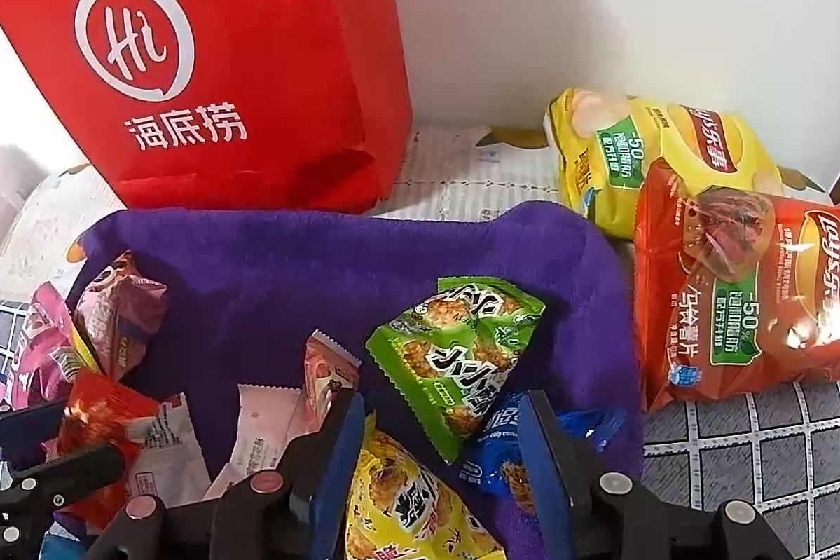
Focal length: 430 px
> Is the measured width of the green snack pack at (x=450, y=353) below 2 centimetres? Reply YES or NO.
NO.
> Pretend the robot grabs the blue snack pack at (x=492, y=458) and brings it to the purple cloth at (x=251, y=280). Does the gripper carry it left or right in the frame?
left
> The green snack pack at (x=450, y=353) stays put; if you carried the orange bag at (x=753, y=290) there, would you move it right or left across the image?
left
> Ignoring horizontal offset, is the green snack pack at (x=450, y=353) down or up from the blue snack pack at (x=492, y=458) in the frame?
up
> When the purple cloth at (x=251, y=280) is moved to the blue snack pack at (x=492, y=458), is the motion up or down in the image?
down
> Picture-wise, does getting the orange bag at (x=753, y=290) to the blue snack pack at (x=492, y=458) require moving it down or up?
down
